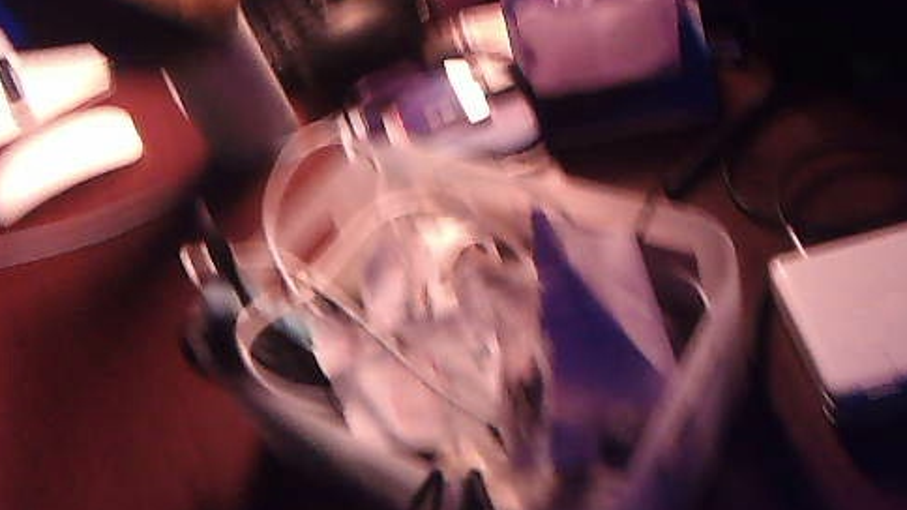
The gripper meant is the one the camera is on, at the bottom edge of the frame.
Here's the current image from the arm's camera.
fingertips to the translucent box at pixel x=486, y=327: 27 centimeters
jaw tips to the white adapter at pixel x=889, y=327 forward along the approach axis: 22 centimeters
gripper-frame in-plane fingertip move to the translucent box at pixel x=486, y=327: 2 centimeters to the left and 17 centimeters down
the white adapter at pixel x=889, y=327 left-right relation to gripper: right
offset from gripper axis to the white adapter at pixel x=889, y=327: 16 centimeters to the right and 18 centimeters down
